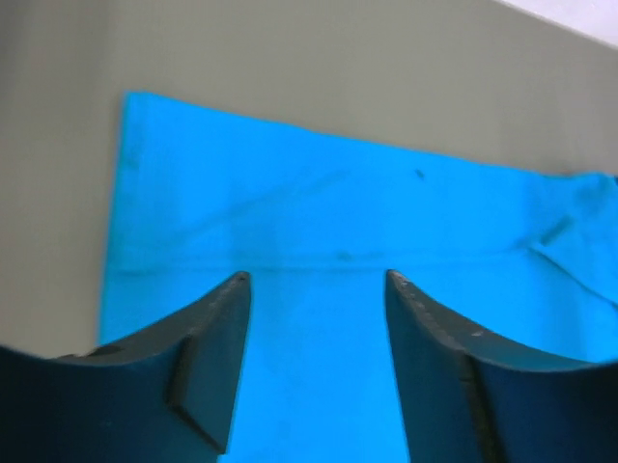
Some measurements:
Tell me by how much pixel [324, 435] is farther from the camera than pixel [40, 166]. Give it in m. 0.050 m
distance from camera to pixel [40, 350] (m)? 0.215 m
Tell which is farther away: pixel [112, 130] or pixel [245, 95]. Pixel [245, 95]
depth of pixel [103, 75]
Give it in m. 0.255 m
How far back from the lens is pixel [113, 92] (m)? 0.256 m
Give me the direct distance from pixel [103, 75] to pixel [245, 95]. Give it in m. 0.099 m
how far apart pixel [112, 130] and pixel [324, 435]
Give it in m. 0.265 m
